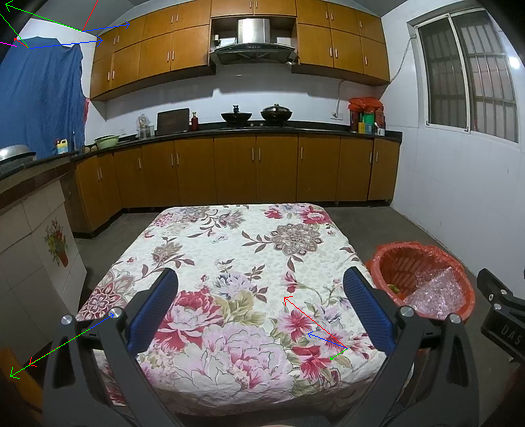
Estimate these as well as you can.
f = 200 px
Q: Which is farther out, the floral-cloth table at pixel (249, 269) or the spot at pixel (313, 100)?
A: the spot at pixel (313, 100)
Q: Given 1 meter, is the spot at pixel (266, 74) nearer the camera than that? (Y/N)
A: N
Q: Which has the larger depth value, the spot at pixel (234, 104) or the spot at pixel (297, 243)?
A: the spot at pixel (234, 104)
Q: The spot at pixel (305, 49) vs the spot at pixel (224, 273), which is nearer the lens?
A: the spot at pixel (224, 273)
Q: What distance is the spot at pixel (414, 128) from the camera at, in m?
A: approximately 1.44 meters
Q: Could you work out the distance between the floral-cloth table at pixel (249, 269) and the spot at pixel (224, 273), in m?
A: approximately 0.05 meters
